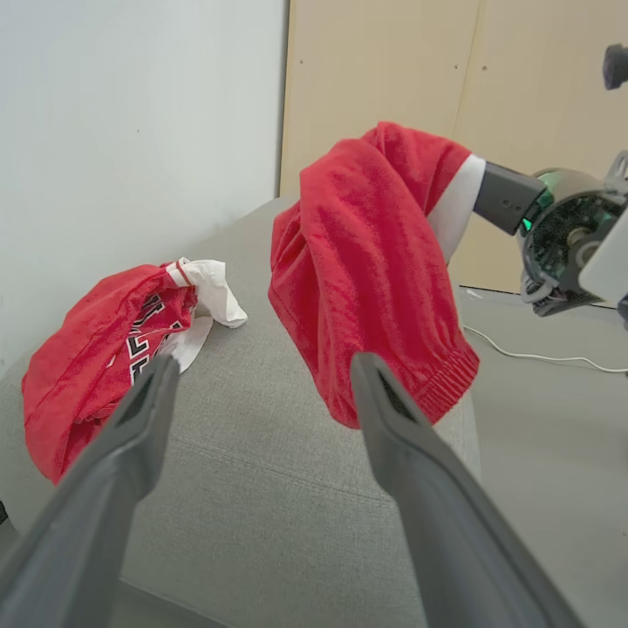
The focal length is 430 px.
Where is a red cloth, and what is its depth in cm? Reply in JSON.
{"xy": [360, 286], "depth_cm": 20.5}
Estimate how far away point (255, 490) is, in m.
0.393
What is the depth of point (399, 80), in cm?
139.7
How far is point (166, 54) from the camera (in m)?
0.853
